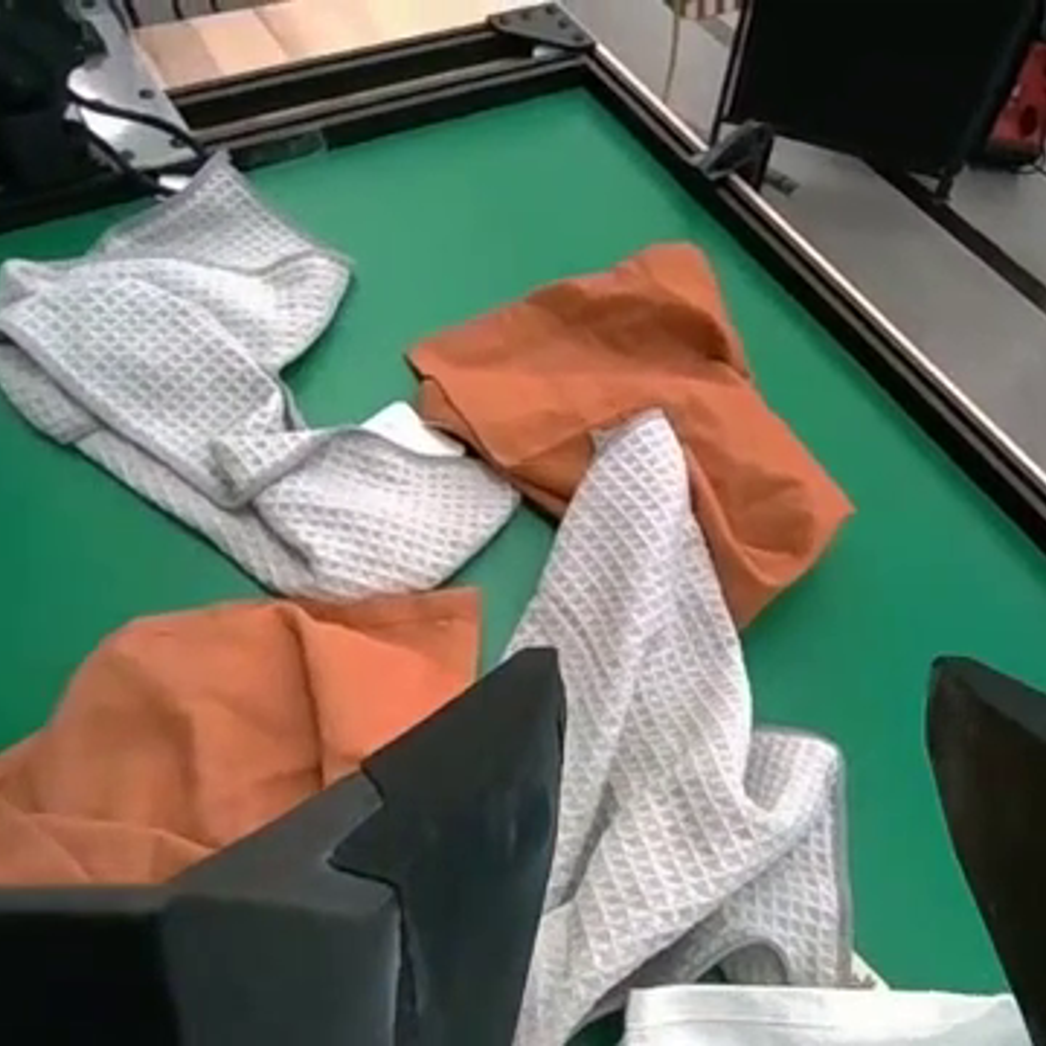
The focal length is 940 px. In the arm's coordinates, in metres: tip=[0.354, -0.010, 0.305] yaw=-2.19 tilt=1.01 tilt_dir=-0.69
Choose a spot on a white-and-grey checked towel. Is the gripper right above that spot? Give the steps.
White-and-grey checked towel: pixel (219, 393)
Where the gripper would land: below the image
Offset right in the image ≈ -0.207 m
Offset up in the image ≈ 0.281 m
Image right, in the arm's axes = (cos(yaw), sin(yaw)) = (cos(-2.19), sin(-2.19)) = (-0.580, -0.814)
Image up, in the arm's axes = (-sin(yaw), cos(yaw)) = (0.814, -0.580)
Move = offset right * image right + offset up * image up = -0.207 * (-0.580, -0.814) + 0.281 * (0.814, -0.580) = (0.349, 0.006) m
Target = tip + move = (0.354, -0.010) + (0.349, 0.006) = (0.703, -0.004) m
Distance to move = sqrt(0.349^2 + 0.006^2) = 0.349 m
Lined up (within 0.02 m)? 0.349 >= 0.02, so no
